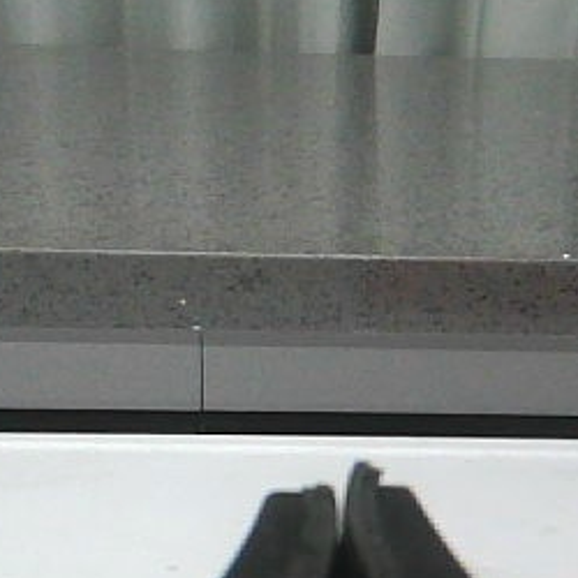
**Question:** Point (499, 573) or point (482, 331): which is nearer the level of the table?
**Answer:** point (499, 573)

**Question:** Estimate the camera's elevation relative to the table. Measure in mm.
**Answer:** 272

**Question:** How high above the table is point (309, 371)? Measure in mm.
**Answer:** 31

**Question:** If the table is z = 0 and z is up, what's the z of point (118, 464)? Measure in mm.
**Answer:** 0

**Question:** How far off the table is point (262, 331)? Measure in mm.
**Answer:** 56

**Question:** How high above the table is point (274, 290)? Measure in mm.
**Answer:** 78

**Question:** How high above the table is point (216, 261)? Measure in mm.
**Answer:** 92

